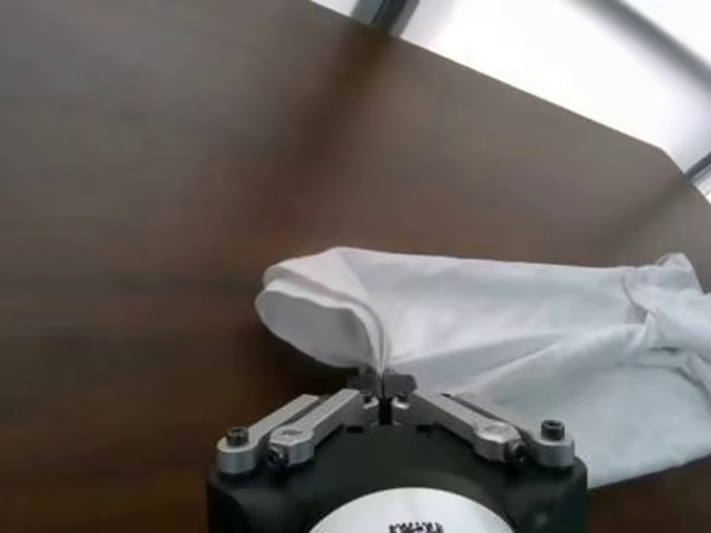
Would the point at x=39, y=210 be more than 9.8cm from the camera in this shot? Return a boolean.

true

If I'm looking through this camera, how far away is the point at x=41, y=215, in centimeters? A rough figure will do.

23cm

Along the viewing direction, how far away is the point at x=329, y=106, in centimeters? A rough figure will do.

42cm

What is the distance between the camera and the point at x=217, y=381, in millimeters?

224mm

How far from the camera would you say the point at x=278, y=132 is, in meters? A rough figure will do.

0.36m

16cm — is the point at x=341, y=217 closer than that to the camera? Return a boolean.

false

